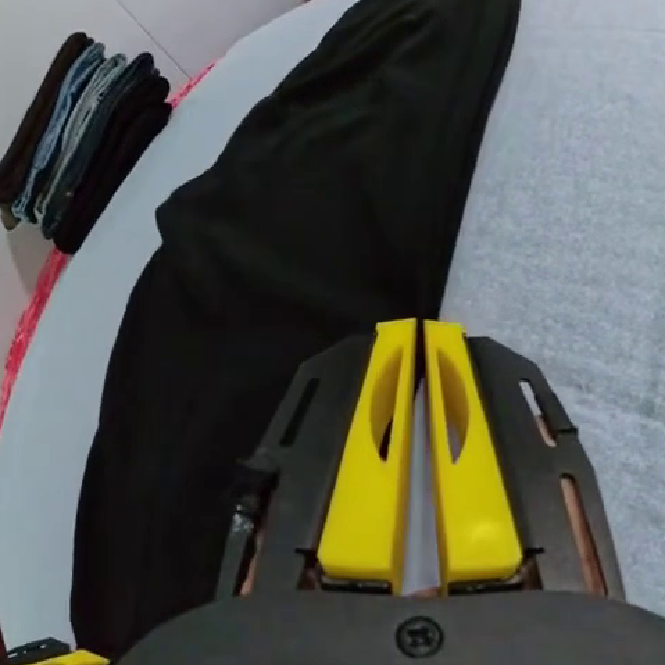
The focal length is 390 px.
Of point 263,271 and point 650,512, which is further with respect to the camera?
point 263,271

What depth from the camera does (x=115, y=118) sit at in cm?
64.7

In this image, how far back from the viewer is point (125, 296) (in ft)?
1.43

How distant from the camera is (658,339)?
128 millimetres

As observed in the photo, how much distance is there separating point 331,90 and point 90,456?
417 mm

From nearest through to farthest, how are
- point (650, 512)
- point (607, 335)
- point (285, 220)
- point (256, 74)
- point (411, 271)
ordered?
1. point (650, 512)
2. point (607, 335)
3. point (411, 271)
4. point (285, 220)
5. point (256, 74)

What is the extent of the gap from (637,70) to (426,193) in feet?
0.63

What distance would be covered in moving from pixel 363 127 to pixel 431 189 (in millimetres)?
110

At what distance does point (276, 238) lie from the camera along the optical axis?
28.4 cm

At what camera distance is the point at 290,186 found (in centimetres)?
30.6

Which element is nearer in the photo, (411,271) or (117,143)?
(411,271)

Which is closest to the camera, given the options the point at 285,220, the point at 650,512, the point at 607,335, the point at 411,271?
the point at 650,512

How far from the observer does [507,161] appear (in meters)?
0.21

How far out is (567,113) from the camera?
20.5cm

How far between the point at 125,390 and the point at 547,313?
324mm

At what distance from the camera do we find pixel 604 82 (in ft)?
0.65

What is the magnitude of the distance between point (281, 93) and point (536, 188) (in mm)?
329

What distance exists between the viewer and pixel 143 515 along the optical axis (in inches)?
10.01

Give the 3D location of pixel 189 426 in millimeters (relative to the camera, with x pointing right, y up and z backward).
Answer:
(-98, -61, -253)

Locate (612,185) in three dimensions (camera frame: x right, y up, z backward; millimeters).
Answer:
(150, 85, -168)

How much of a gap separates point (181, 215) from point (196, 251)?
0.281ft

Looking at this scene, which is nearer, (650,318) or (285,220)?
(650,318)

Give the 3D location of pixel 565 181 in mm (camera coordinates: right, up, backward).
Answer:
(130, 90, -186)
